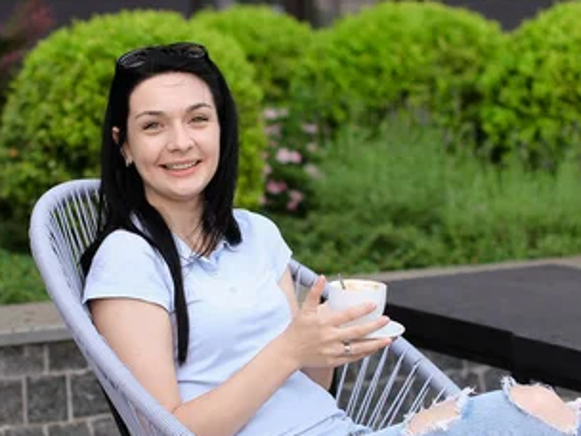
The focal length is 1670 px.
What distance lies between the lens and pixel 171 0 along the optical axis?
10460 millimetres

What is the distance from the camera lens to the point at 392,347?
349 centimetres

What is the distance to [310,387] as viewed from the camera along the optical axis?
321 centimetres

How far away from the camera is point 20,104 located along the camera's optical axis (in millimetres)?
6155

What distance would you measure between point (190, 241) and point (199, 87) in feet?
0.97

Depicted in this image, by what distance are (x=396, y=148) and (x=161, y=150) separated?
14.2ft

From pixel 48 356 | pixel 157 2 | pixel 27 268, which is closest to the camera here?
pixel 48 356

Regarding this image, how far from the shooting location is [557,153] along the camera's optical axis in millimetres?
7504

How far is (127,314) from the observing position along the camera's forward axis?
2955 mm

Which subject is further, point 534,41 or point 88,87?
point 534,41

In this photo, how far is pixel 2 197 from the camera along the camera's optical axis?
6.18 meters

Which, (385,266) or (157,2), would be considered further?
(157,2)

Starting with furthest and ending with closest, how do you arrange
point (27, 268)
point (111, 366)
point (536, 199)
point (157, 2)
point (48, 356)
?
point (157, 2) → point (536, 199) → point (27, 268) → point (48, 356) → point (111, 366)

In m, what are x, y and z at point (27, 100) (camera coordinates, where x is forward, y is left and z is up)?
(6.10, 0.97, 0.43)

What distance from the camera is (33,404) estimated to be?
436 cm

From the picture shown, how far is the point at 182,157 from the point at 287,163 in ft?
13.0

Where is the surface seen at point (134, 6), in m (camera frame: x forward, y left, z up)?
(10.30, 0.96, 1.31)

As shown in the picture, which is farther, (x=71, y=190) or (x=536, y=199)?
(x=536, y=199)

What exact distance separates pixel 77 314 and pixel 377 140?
4933 mm

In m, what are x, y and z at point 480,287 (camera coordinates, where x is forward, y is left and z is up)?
(4.04, -0.46, -0.17)

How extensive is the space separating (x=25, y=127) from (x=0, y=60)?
2.16ft

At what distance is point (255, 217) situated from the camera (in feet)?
11.0

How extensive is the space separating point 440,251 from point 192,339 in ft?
9.74
